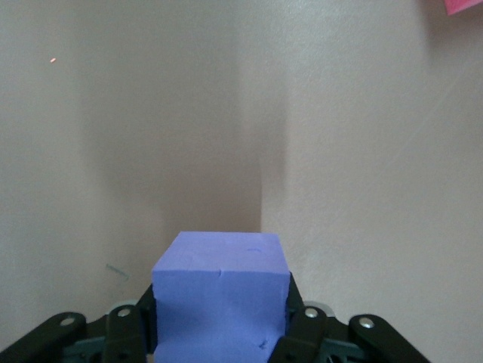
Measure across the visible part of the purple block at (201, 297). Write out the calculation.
Actual span ≈ 5.7 cm
Edge pixels: (155, 297), (286, 297)
Apparent span = 286 − 155 = 131 px
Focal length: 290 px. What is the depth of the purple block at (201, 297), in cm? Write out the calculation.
Depth = focal length × actual span / apparent span = 290 × 5.7 / 131 = 12.6 cm
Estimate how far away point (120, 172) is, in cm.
21.7
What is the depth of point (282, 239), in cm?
22.2
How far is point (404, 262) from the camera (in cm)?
22.3
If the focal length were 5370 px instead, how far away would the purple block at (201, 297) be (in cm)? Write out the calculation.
Depth = focal length × actual span / apparent span = 5370 × 5.7 / 131 = 233.7 cm
